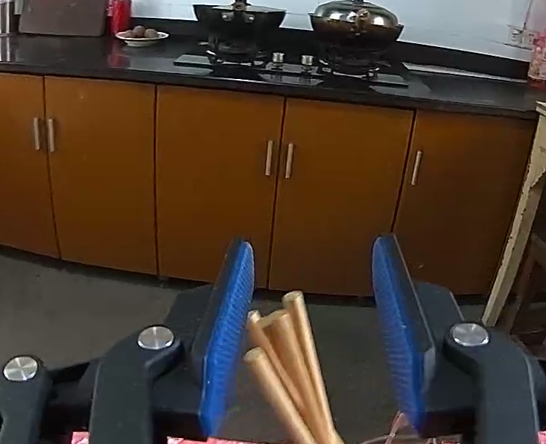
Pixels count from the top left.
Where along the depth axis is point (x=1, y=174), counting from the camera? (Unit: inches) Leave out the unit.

54.9

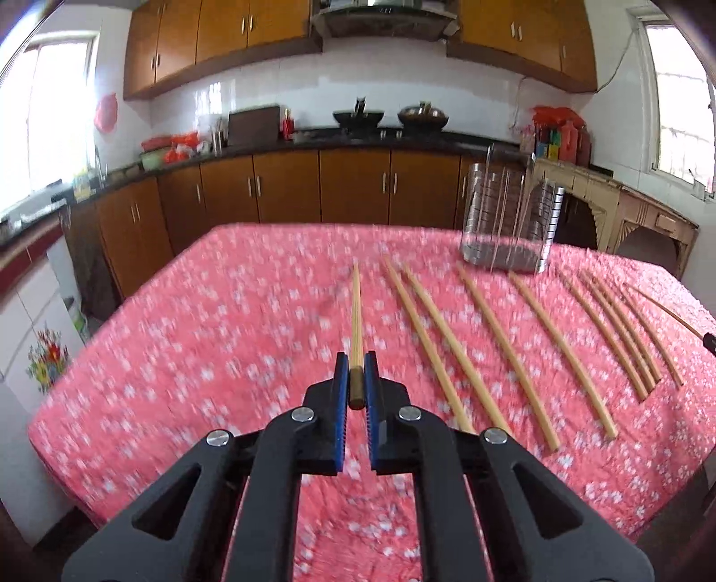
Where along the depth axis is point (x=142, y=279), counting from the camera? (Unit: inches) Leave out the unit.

52.8

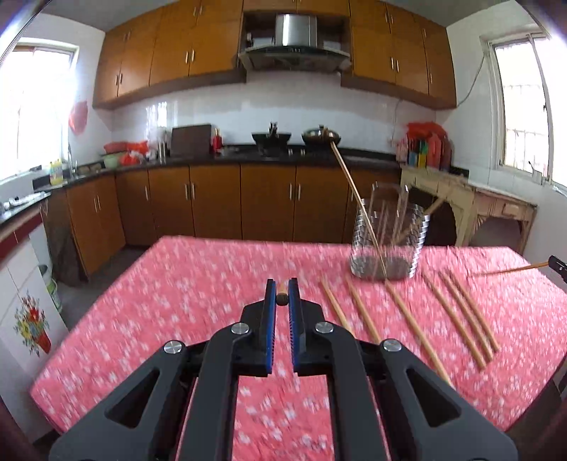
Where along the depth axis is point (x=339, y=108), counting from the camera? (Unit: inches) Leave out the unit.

68.2

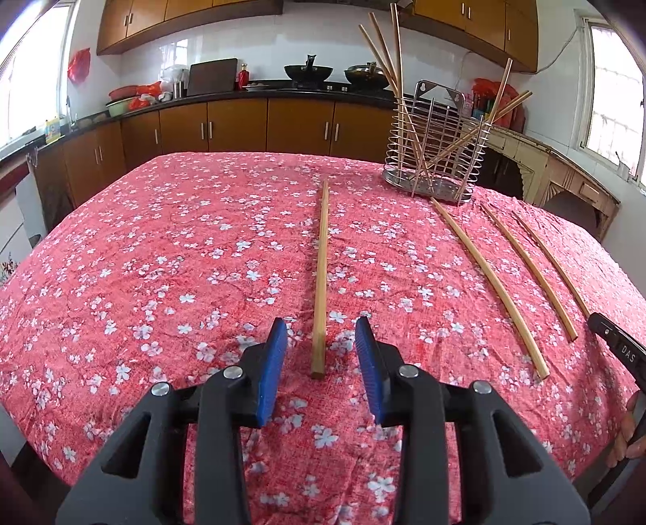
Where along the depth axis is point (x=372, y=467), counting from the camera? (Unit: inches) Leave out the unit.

3.0

